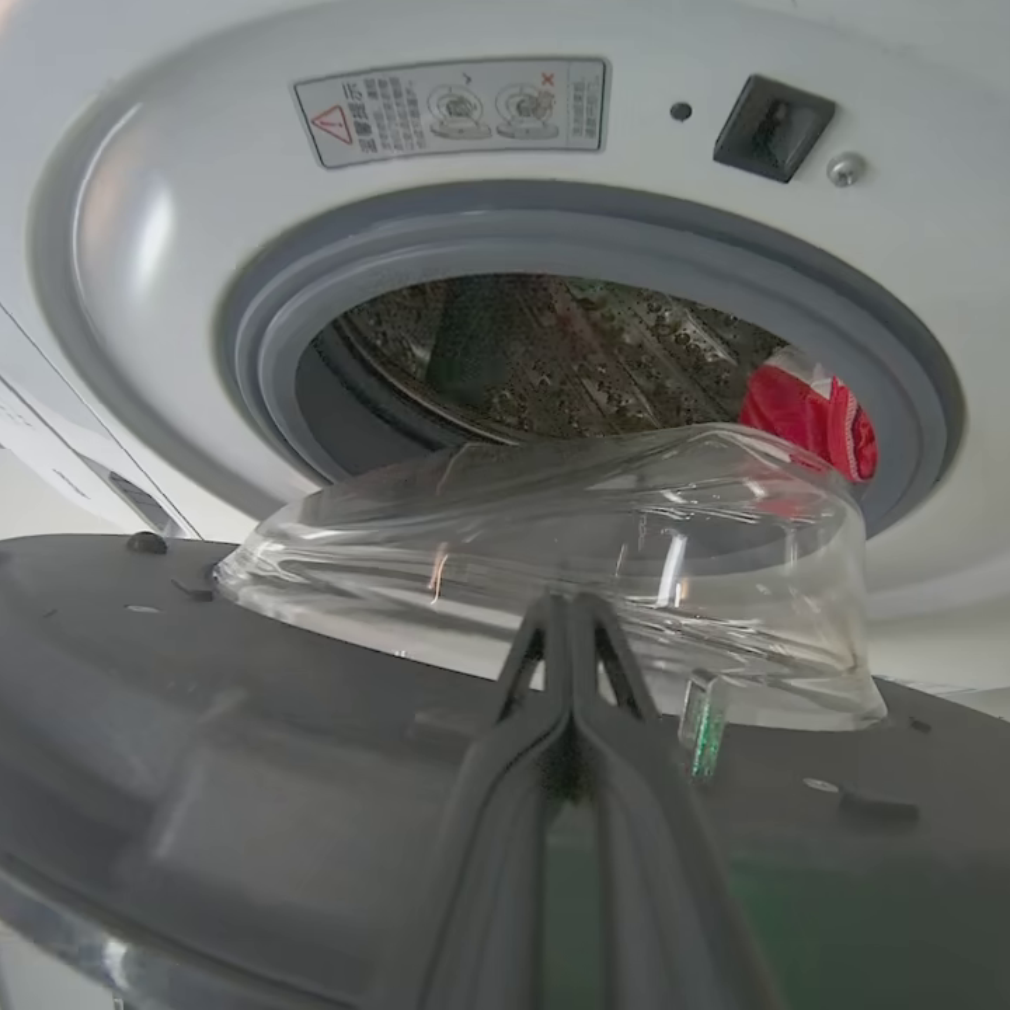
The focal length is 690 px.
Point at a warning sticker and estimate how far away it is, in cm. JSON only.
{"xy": [477, 103], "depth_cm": 16.8}
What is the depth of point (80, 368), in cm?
29.9
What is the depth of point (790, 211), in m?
0.185
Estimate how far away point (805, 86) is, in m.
0.151
